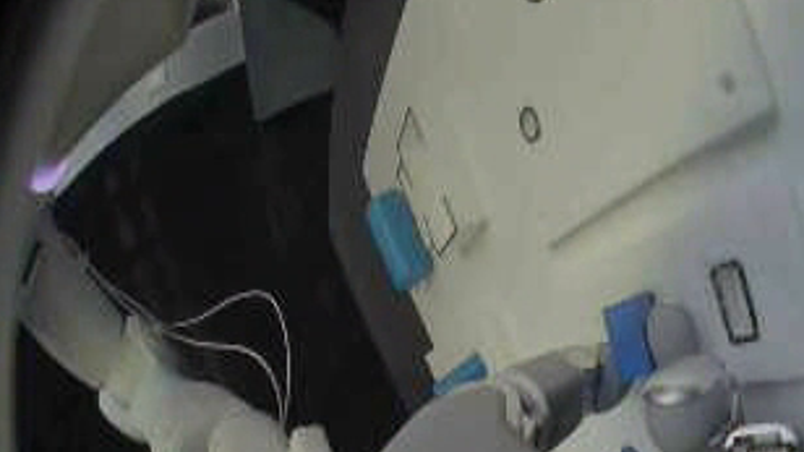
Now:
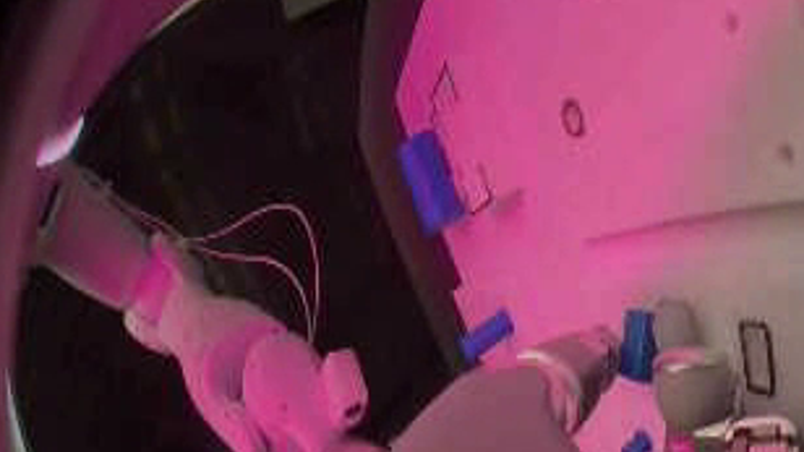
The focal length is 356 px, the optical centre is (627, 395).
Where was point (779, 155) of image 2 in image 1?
[720, 88]
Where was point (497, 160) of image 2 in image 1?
[460, 189]
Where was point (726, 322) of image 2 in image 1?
[696, 280]
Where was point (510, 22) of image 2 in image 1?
[468, 52]
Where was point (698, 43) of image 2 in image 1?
[636, 15]
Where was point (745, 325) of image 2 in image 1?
[716, 269]
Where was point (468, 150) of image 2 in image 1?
[432, 184]
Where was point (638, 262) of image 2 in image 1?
[601, 250]
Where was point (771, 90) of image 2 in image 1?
[705, 34]
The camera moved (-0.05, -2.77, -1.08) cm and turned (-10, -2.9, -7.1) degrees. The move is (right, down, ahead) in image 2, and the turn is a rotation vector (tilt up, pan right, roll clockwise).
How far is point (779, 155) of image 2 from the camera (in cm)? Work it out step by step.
In image 1: (720, 88)
Lens distortion: too large to triangulate
Estimated depth ≈ 8.1 cm
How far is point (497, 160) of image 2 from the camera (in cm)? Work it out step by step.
In image 1: (460, 189)
Lens distortion: too large to triangulate
Estimated depth ≈ 16.0 cm
